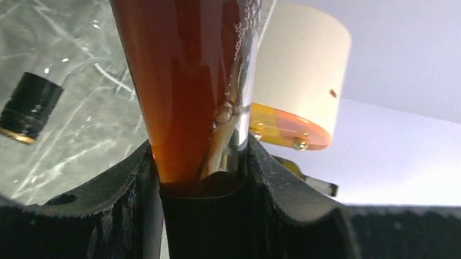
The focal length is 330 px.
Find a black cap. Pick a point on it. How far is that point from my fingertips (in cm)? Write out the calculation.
Where the fingertips would meet: pixel (207, 134), depth ≈ 14.9 cm
Black cap: pixel (29, 106), depth ≈ 22.7 cm
Ahead = object depth − fingertip depth = 22.7 − 14.9 = 7.8 cm
Right of the fingertips ≈ -12.7 cm
Down from the fingertips ≈ -1.0 cm
Straight-line distance = √(ahead² + right² + down²) = √(7.8² + (-12.7)² + (-1.0)²) = 14.9 cm
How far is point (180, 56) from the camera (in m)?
0.087
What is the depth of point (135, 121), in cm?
45.4
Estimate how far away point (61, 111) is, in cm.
32.8
